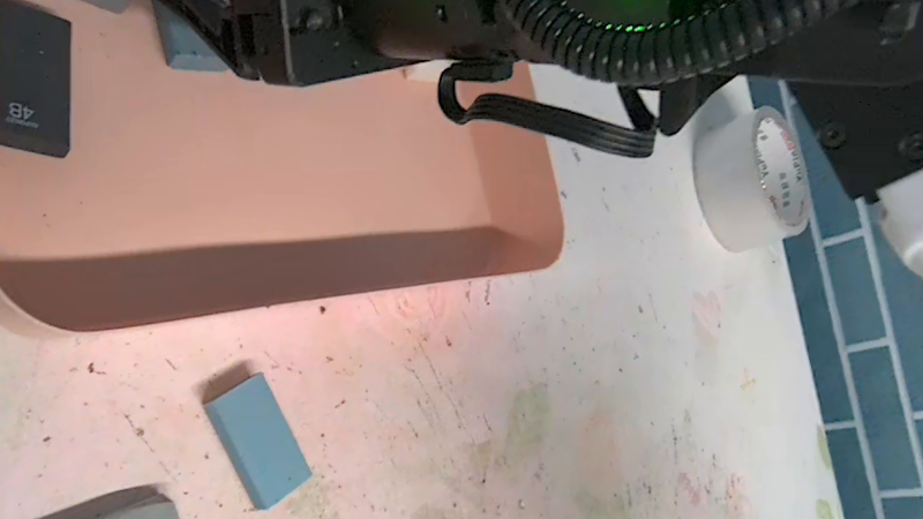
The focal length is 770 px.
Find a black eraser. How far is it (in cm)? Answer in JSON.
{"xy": [29, 36], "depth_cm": 26.4}
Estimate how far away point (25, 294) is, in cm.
25.7
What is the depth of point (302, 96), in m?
0.346
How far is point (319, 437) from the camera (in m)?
0.326
